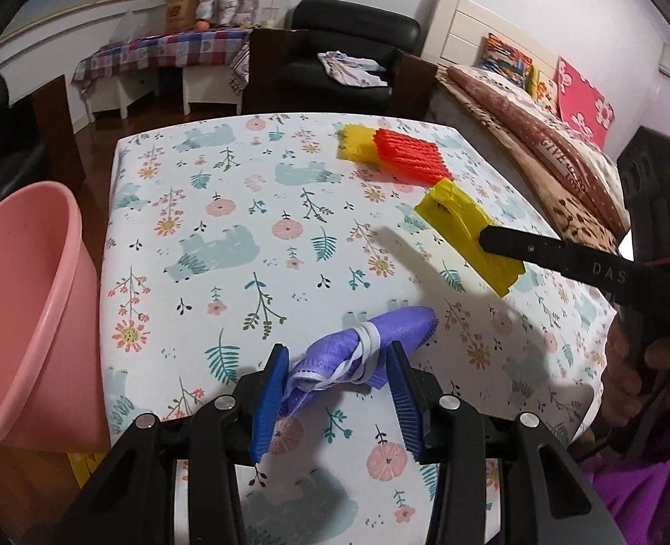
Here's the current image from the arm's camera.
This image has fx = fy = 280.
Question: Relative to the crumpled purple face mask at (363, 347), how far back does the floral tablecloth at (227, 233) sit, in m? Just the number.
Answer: 0.069

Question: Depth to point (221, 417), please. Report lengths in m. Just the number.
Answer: 0.066

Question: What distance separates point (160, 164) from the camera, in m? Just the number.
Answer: 0.216

